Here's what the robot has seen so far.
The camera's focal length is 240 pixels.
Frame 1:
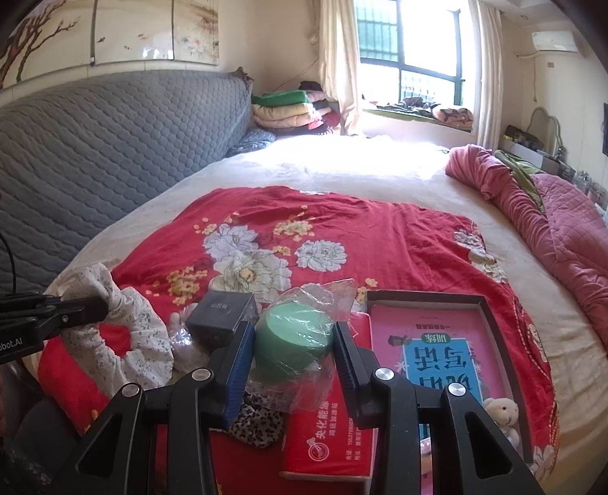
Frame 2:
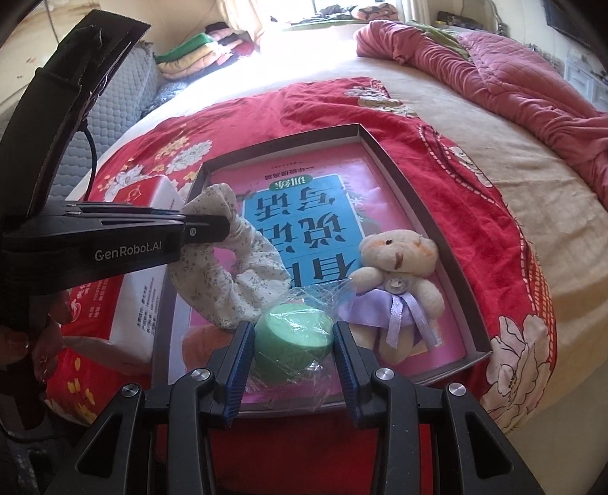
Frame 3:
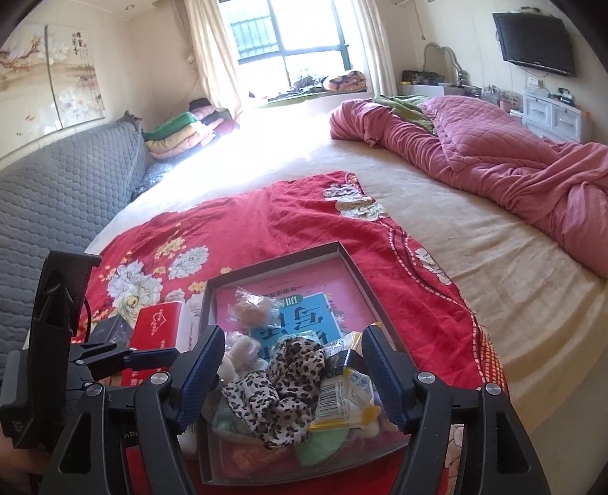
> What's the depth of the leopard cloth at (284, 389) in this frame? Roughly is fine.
0.18m.
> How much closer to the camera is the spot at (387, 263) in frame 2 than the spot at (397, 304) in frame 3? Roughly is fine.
0.15m.
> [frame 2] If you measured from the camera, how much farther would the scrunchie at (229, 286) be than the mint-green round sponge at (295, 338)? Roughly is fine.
0.05m.
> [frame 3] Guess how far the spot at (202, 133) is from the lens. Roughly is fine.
1.72m.
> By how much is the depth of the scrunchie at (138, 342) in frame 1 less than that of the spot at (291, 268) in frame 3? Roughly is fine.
0.25m.
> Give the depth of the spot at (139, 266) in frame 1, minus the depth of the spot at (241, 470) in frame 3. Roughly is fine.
0.29m.
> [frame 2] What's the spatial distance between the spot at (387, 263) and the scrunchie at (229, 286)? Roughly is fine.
0.11m.
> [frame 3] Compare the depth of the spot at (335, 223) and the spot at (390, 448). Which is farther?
The spot at (335, 223).
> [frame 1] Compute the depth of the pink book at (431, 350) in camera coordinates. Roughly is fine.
0.29m.
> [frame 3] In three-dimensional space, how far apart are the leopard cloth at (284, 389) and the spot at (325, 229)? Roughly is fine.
0.33m.
